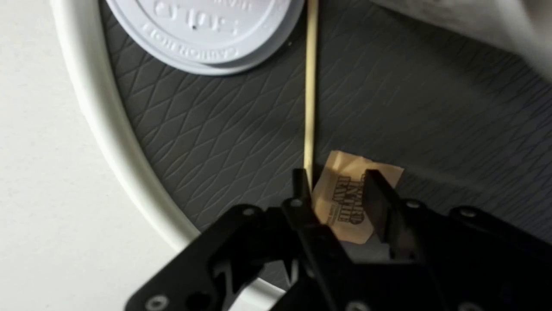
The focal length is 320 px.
Question: distance camera the thin pale wooden stick at (310,95)
No need to be exact.
Answer: 17 cm

Question: Can you see whether the brown sugar packet at (344,224) or the point at (370,37) is farther from the camera?
Answer: the brown sugar packet at (344,224)

Question: How far do you reckon the point at (342,160) is from the brown sugar packet at (344,224)? No need to be exact.
Answer: 5 cm

Question: Does the point at (142,74) fall at a range of less than 10 cm from the camera?
Answer: no

Question: what depth is the point at (532,128) at
No need to be exact.
Answer: 19 cm

Question: From where this photo was taken, how far away is the point at (510,163)? No need to be exact.
Answer: 20 cm

Question: What distance separates the point at (235,113) from the camera? No need to be exact.
Answer: 17 cm

